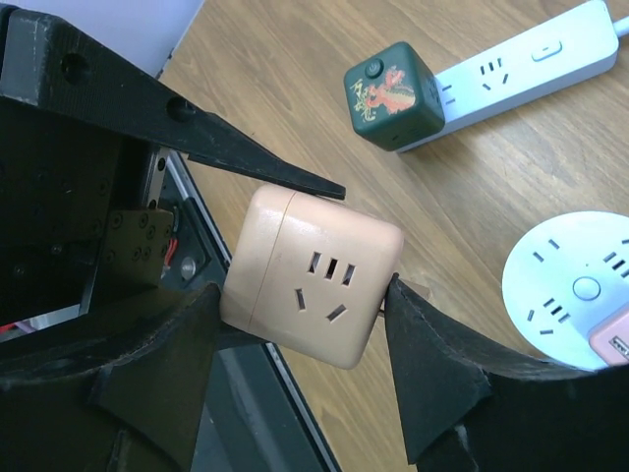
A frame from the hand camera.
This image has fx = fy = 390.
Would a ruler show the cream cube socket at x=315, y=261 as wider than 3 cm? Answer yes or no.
yes
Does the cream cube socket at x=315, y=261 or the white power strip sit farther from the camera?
the white power strip
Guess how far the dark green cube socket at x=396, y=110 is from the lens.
27.4 cm
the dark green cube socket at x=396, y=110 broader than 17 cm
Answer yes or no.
no
